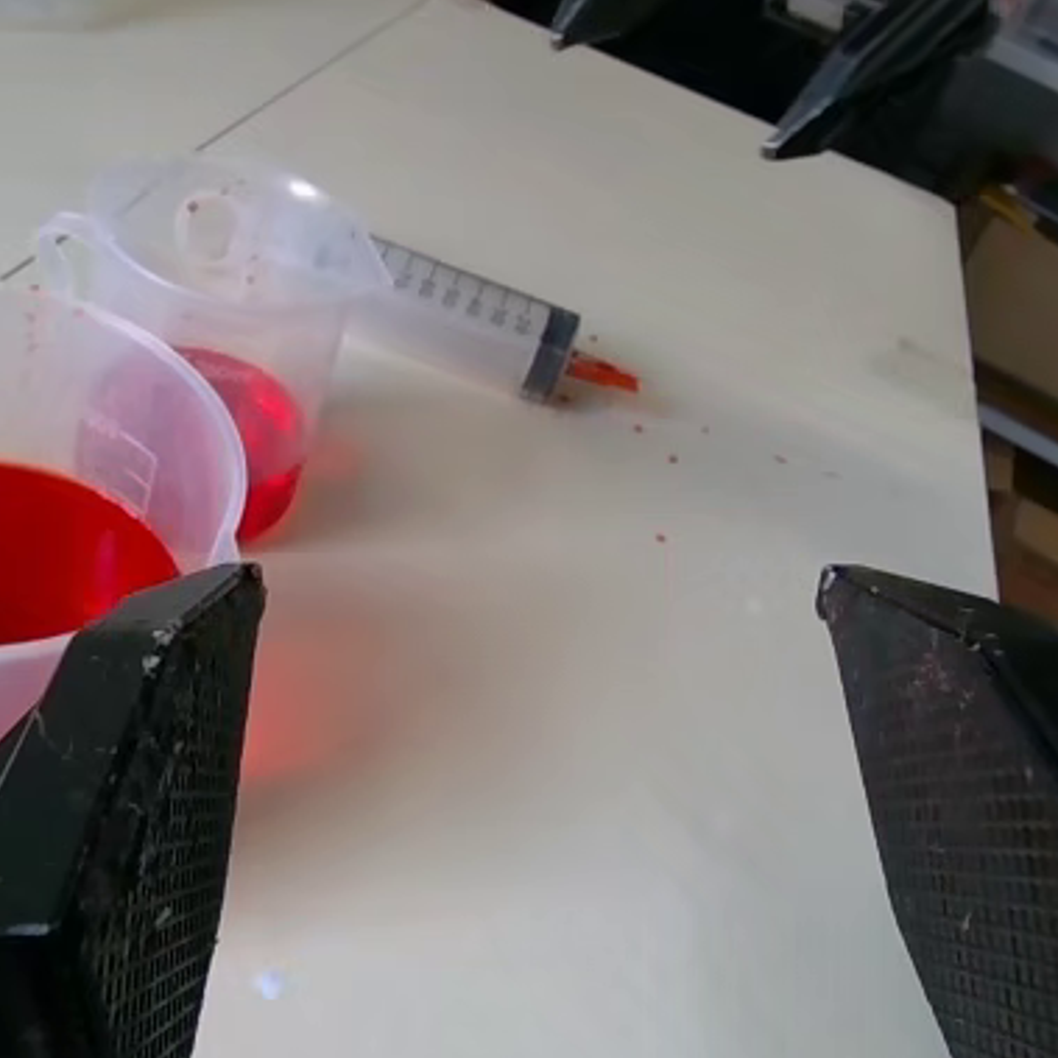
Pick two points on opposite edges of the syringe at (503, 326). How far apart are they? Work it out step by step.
True span: about 3.6 cm
Endpoints: (484, 378), (517, 292)
Apparent span = sqrt((517 - 484)^2 + (378 - 292)^2) = 92 px
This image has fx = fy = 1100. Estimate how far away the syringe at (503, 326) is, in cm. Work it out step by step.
Depth = focal length * true span / apparent span = 1100 * 3.6 / 92 = 43.0 cm
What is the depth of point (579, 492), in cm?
39.3
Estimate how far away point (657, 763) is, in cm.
31.2
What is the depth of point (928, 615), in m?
0.083
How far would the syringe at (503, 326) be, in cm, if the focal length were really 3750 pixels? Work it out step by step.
Depth = focal length * true span / apparent span = 3750 * 3.6 / 92 = 146.7 cm
